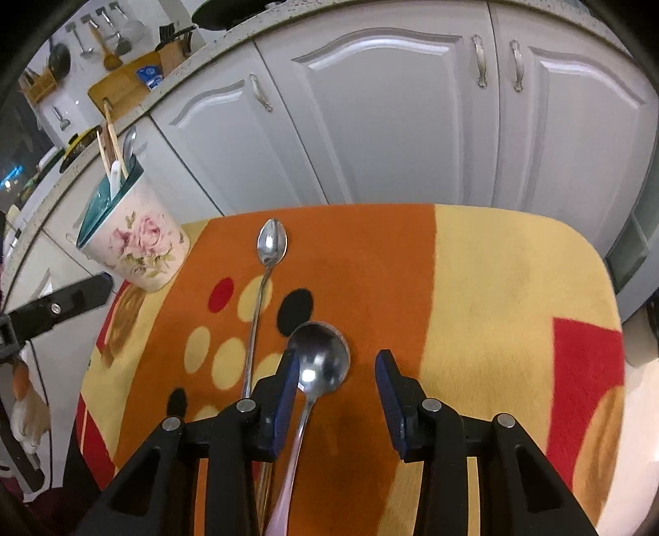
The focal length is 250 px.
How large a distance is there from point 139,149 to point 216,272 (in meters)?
0.673

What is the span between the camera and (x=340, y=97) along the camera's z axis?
39.5cm

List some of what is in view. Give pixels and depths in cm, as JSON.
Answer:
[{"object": "worktop", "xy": [507, 289], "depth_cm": 13.2}, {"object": "long-handled spoon", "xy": [264, 280], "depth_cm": 19.7}, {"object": "round-bowled spoon", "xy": [323, 357], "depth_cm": 13.3}, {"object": "floral holder", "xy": [136, 252], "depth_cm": 20.3}]

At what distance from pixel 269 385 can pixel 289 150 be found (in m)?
0.610

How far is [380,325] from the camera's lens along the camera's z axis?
5.85 inches

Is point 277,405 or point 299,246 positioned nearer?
point 277,405

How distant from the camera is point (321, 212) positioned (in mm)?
221

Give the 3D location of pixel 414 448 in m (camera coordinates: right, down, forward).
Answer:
(0.025, 0.047, 0.064)

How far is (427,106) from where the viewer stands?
1.179 feet

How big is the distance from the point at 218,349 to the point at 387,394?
138mm

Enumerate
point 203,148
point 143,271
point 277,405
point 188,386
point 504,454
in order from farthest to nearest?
point 203,148
point 143,271
point 188,386
point 277,405
point 504,454

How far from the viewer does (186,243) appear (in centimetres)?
26.8

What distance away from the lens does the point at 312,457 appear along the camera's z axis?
11.9cm

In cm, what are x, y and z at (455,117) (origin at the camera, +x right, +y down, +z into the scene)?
(23.6, -33.3, 35.6)

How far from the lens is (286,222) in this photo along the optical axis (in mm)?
229

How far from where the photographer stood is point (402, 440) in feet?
0.223

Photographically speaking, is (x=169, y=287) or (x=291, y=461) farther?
(x=169, y=287)

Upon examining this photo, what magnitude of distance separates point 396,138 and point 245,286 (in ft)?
1.476
